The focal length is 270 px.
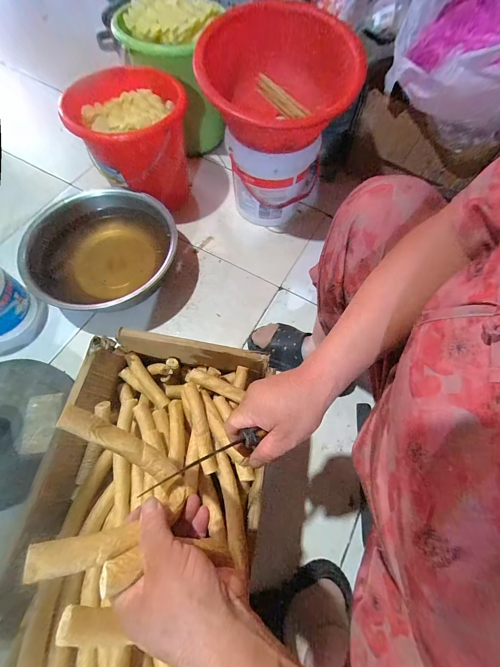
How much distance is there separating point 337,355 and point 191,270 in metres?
0.633

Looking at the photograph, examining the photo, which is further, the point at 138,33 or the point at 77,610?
the point at 138,33

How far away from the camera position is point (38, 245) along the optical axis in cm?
67.9

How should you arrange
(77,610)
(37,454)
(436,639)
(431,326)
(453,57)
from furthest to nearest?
(453,57) → (37,454) → (77,610) → (431,326) → (436,639)

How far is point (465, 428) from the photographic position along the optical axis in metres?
0.159

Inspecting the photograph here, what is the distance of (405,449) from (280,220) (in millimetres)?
810

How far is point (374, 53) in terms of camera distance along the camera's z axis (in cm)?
76.1

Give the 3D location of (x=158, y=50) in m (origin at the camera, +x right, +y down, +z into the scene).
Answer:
(-0.233, -0.719, 0.693)

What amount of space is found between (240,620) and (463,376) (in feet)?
0.728

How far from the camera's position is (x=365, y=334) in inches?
10.48

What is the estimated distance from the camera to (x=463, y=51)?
2.062 feet

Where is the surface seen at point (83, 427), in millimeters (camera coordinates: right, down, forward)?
(-160, 91, 262)

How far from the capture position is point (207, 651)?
17.3 cm

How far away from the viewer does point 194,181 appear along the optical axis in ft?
3.025

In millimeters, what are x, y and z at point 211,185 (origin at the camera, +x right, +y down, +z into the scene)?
(-134, -522, 961)

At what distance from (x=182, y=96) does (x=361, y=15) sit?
0.618 m

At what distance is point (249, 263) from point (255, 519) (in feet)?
2.123

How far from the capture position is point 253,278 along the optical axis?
804 millimetres

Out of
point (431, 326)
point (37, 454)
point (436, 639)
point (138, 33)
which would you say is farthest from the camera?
point (138, 33)

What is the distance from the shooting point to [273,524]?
567 mm

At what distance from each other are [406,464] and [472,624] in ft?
0.239

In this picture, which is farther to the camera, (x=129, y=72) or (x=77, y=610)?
(x=129, y=72)

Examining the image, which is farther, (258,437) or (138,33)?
(138,33)
